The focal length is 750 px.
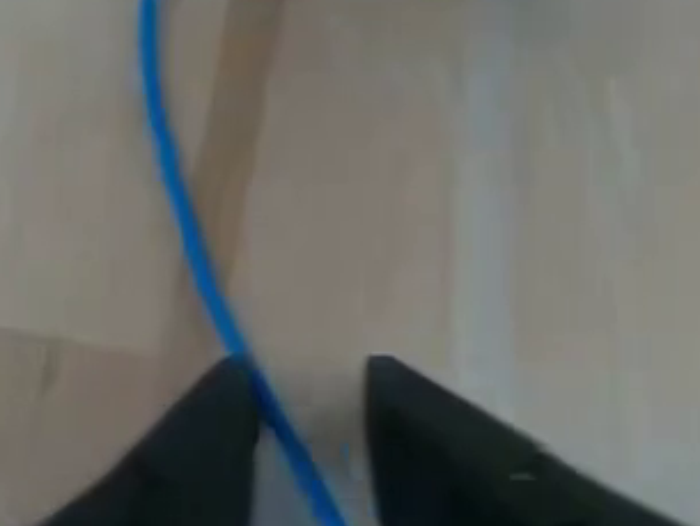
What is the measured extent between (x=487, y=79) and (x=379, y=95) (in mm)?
17

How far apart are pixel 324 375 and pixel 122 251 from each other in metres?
0.030

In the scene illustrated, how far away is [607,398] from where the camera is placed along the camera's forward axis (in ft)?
0.329

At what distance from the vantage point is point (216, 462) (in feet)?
0.225

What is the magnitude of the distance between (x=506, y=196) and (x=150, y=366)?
54 millimetres

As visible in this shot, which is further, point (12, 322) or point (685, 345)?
point (685, 345)

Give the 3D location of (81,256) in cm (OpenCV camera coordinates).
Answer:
(-3.4, -0.1, 8.9)

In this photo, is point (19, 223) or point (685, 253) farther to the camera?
point (685, 253)

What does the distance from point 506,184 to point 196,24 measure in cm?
4.9

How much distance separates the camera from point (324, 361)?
93 millimetres

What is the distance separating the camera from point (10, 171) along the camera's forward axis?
90mm

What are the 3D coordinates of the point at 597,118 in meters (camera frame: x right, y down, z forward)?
(0.035, -0.021, 0.114)

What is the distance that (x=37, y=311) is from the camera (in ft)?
0.282

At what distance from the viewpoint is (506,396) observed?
0.319 feet

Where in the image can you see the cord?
(191,249)

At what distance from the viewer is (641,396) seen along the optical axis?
0.101 m

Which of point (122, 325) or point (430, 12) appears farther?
point (430, 12)

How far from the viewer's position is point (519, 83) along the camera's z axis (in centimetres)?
11.3
